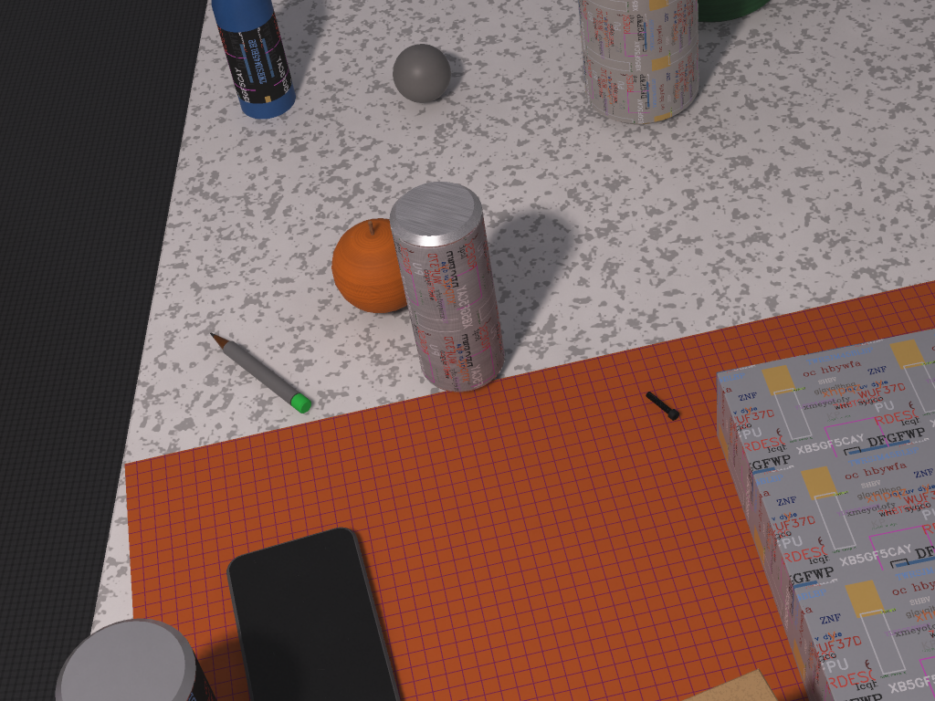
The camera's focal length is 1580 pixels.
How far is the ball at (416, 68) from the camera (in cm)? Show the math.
Physical span ≈ 4.1 cm
Edge pixels: (401, 52), (441, 93)
Apparent span = √((441 − 401)² + (93 − 52)²) = 57 px
Distance = focal length × physical span ÷ apparent span = 1580 × 4.1 ÷ 57 = 113.6 cm
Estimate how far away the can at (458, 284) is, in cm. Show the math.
Physical span ≈ 5.2 cm
Edge pixels: (405, 294), (492, 279)
Apparent span = √((492 − 405)² + (294 − 279)²) = 88 px
Distance = focal length × physical span ÷ apparent span = 1580 × 5.2 ÷ 88 = 93.4 cm
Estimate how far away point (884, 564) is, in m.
0.792
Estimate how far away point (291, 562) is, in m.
0.897
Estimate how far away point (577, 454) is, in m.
0.935
